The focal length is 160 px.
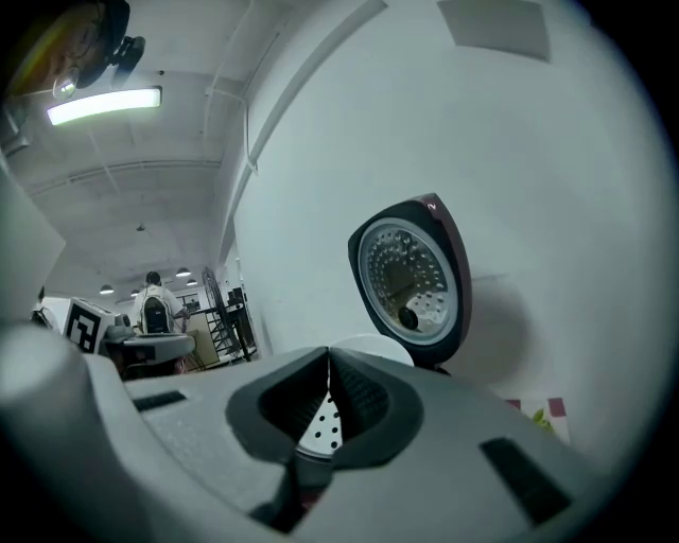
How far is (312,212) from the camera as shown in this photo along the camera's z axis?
61.9cm

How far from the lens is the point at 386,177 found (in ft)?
1.232

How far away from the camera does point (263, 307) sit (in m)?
1.305

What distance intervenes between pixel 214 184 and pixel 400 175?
366.3cm

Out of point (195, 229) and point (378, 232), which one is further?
point (195, 229)

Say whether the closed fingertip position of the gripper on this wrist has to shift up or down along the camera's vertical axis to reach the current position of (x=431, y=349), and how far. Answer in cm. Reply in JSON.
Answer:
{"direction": "down", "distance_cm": 7.2}

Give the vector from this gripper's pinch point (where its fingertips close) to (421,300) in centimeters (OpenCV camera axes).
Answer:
(14.8, -0.7, 12.9)

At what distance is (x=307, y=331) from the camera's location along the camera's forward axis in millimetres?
801

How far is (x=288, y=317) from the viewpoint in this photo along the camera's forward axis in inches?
37.45

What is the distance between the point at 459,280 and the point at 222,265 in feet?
17.262

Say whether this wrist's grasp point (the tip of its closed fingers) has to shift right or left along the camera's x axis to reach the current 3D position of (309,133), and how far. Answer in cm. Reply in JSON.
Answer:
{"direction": "left", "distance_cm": 9.6}

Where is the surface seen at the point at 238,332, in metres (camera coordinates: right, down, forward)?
(-0.794, 0.508, 1.177)

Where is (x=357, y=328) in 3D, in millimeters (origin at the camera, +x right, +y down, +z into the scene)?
(82, 197, 537)

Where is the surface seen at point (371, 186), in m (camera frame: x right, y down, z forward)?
(0.108, -0.240, 0.412)

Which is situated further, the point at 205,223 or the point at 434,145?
the point at 205,223

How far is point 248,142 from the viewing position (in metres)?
0.956

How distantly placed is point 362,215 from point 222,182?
2.666 meters

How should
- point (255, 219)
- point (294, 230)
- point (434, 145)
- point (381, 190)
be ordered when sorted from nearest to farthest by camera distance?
point (434, 145), point (381, 190), point (294, 230), point (255, 219)

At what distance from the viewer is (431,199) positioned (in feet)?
0.529

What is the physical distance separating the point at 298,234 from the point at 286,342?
749 mm

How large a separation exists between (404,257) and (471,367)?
0.332m

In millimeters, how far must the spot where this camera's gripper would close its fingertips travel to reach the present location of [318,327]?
643

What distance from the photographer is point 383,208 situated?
15.75 inches

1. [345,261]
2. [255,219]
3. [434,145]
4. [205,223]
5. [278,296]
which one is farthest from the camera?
[205,223]

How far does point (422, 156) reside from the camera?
0.298m

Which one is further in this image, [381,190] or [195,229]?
[195,229]

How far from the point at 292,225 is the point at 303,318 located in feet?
1.553
